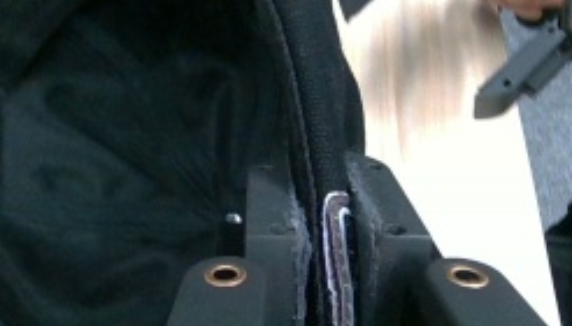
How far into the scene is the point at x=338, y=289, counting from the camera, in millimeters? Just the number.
83
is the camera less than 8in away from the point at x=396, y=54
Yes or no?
No.
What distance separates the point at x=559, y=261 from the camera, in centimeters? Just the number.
47.4
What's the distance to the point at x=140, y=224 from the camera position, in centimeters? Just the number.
22.5
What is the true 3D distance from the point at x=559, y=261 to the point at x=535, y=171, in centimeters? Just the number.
72.9
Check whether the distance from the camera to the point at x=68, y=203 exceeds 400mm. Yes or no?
No.
